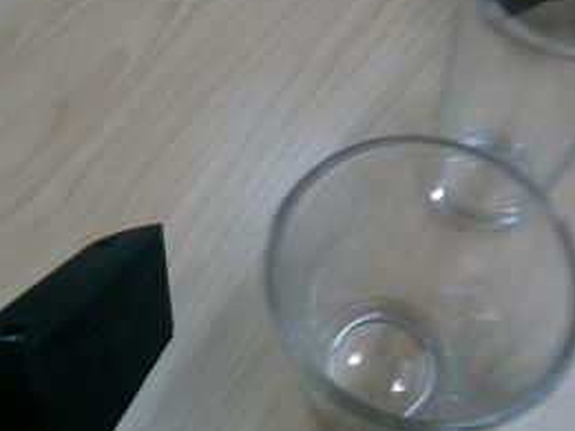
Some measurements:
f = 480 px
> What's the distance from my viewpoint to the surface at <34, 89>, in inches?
11.0 inches
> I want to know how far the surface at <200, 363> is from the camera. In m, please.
0.196 meters
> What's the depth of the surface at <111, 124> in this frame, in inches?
10.3 inches
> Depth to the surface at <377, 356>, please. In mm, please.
188 millimeters
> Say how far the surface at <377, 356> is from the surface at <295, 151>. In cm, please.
10.9 centimeters
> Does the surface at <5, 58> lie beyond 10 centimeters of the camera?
yep
